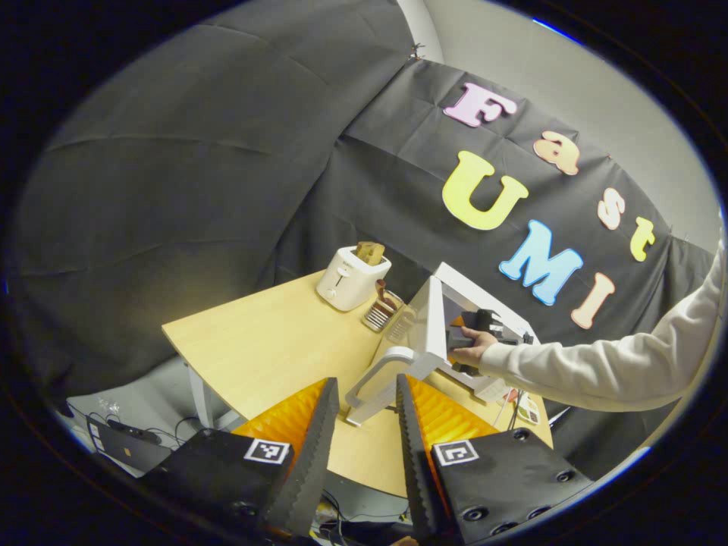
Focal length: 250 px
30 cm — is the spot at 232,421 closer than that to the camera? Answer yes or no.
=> no
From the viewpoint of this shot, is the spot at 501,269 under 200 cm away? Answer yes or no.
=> yes
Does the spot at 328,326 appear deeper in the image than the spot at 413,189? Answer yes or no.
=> no
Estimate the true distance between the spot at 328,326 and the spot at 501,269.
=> ~82.2 cm
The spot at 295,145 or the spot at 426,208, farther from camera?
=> the spot at 426,208
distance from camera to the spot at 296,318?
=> ~57.3 cm
